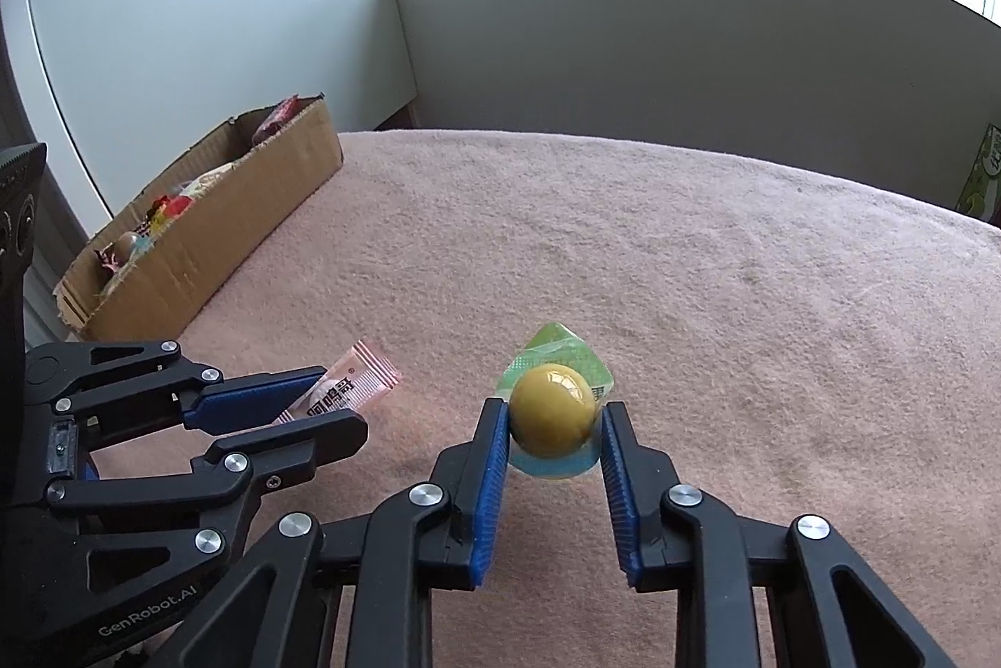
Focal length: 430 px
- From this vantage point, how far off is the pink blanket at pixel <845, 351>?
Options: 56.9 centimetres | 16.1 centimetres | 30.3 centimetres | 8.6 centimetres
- 16.1 centimetres
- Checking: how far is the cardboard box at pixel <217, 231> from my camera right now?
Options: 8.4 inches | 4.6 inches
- 8.4 inches
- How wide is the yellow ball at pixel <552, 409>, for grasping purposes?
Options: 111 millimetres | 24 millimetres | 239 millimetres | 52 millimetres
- 24 millimetres
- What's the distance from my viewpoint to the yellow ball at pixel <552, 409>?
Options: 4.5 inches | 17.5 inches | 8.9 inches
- 4.5 inches
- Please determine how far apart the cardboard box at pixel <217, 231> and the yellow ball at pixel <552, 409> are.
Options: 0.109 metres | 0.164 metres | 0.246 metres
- 0.246 metres
